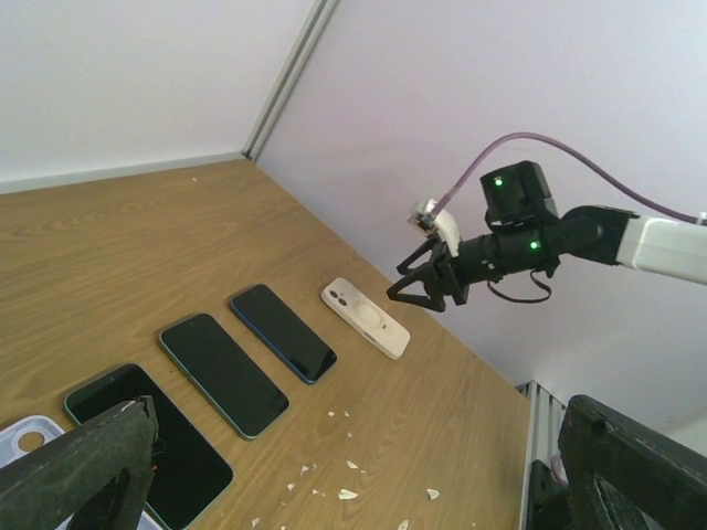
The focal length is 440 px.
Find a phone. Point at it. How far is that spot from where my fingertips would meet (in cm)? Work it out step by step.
Where the fingertips would meet: pixel (355, 424), depth ≈ 9.5 cm
Phone: pixel (259, 308), depth ≈ 55.1 cm
Ahead = object depth - fingertip depth = 55.1 - 9.5 = 45.6 cm
Right of the fingertips ≈ -11.9 cm
Down from the fingertips ≈ 1.5 cm
Straight-line distance = √(ahead² + right² + down²) = √(45.6² + (-11.9)² + 1.5²) = 47.2 cm
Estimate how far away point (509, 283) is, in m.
0.784
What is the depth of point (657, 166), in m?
0.642
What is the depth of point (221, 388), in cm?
43.8
